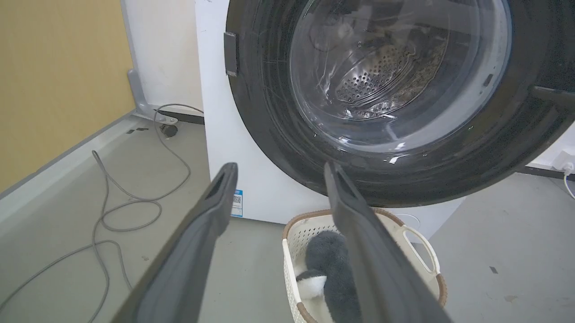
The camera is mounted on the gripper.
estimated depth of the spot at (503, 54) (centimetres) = 31.9
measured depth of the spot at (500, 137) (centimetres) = 35.9
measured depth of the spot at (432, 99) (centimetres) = 40.8
